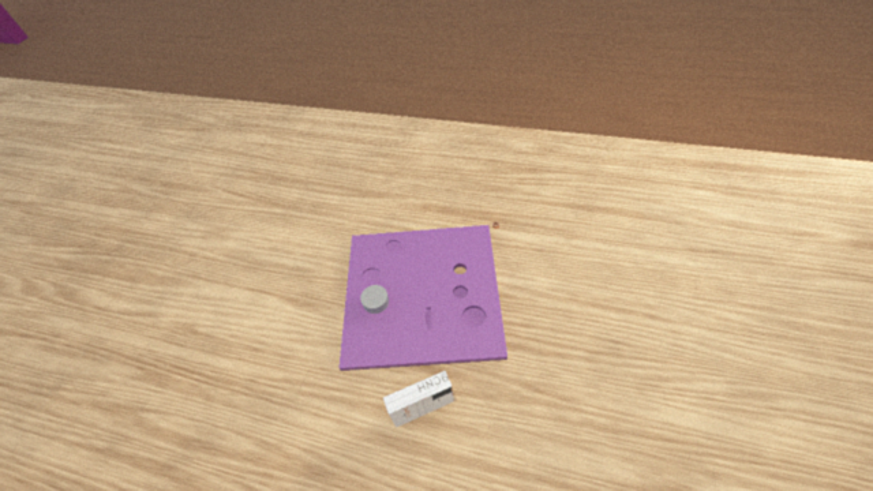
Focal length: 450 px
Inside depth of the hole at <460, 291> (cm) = 0.6
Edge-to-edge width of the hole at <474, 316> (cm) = 3.2
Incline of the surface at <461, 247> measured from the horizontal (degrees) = 0
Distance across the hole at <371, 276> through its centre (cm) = 2.9
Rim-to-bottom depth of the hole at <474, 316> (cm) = 0.7
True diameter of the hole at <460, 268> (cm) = 1.9
